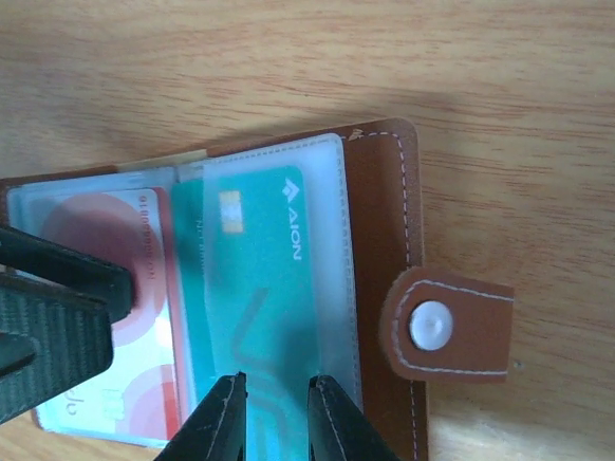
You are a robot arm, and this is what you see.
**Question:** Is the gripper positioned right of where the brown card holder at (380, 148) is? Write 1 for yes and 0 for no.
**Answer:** 0

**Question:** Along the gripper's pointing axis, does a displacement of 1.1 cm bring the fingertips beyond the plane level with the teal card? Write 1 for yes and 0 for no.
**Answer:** 0

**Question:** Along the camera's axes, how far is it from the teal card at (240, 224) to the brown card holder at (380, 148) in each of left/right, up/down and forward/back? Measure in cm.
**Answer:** 3.1 cm to the right, 1.5 cm up, 1.6 cm back

